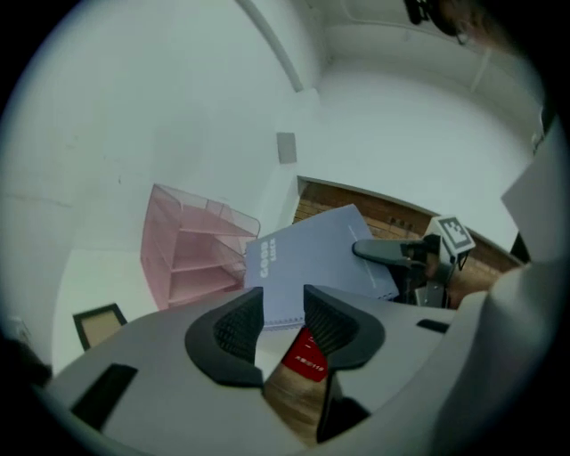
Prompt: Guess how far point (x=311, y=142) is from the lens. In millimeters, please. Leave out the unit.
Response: 918

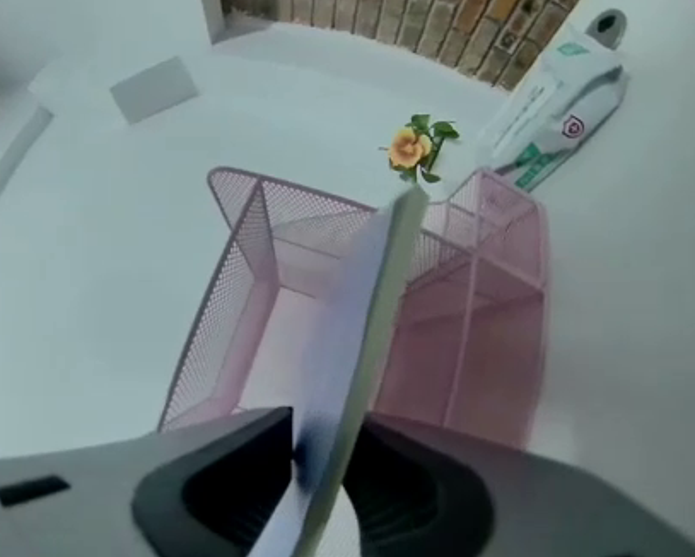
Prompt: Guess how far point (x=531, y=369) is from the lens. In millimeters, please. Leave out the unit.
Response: 174

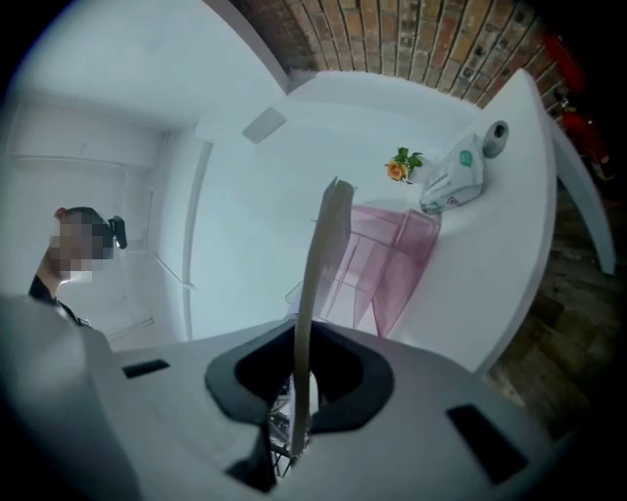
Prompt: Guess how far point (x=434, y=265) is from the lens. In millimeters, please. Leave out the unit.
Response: 245

